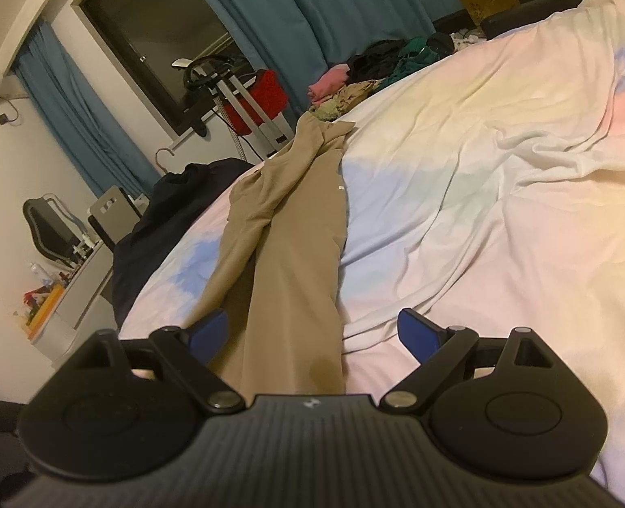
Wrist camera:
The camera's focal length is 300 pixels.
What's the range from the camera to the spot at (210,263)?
It's about 0.515 m away.
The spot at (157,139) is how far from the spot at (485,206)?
That's roughly 2.112 m.
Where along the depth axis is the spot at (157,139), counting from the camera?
1.790 m from the camera.
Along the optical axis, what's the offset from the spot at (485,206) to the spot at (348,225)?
The spot at (348,225) is 0.107 m farther back.
